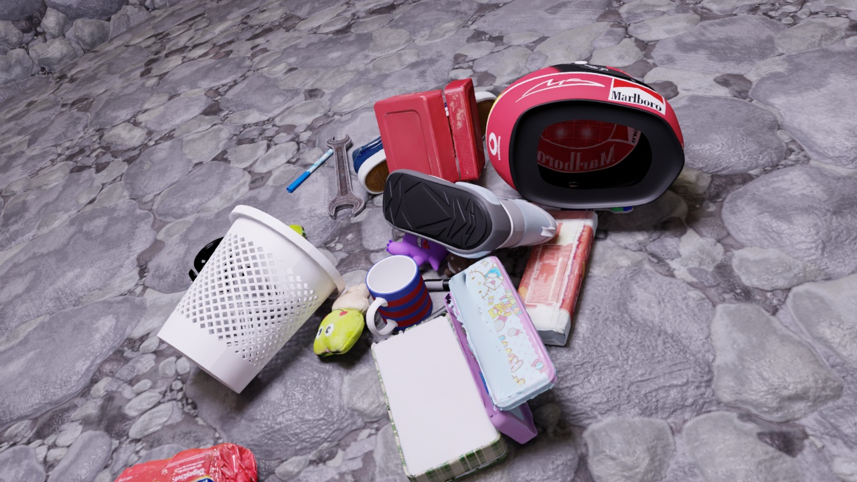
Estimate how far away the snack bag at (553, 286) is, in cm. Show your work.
Edges: (578, 210), (544, 343)
Actual span across the view ≈ 18.5 cm
Apparent span = √((578 − 544)² + (343 − 210)²) = 137 px
Focal length ≈ 610 px
Distance = focal length × actual span ÷ apparent span = 610 × 18.5 ÷ 137 = 82.4 cm
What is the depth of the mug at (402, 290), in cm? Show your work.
Edges: (390, 255), (390, 334)
Actual span across the view ≈ 10.8 cm
Apparent span = 334 − 255 = 79 px
Distance = focal length × actual span ÷ apparent span = 610 × 10.8 ÷ 79 = 83.4 cm
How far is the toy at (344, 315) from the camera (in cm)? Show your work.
Edges: (365, 284), (318, 356)
Actual span across the view ≈ 11.8 cm
Apparent span = √((365 − 318)² + (356 − 284)²) = 86 px
Distance = focal length × actual span ÷ apparent span = 610 × 11.8 ÷ 86 = 83.7 cm
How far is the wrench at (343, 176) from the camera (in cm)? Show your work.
Edges: (346, 135), (355, 216)
Actual span across the view ≈ 15.7 cm
Apparent span = √((355 − 346)² + (216 − 135)²) = 81 px
Distance = focal length × actual span ÷ apparent span = 610 × 15.7 ÷ 81 = 118.2 cm
